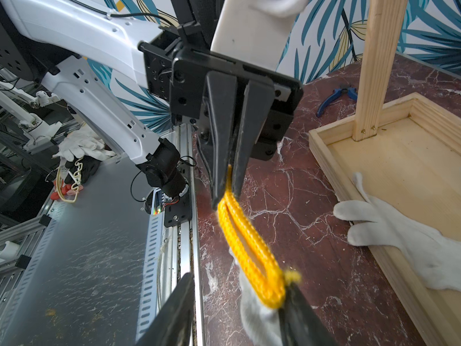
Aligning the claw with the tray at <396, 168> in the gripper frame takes 12 in to the right and 3 in down.
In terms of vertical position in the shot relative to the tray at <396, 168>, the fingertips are further down.
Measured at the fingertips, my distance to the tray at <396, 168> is 17 in.
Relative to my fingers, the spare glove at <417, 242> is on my right.
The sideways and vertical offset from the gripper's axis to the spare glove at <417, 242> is 11 in to the right and 5 in down.
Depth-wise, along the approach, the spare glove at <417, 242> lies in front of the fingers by 6 in.
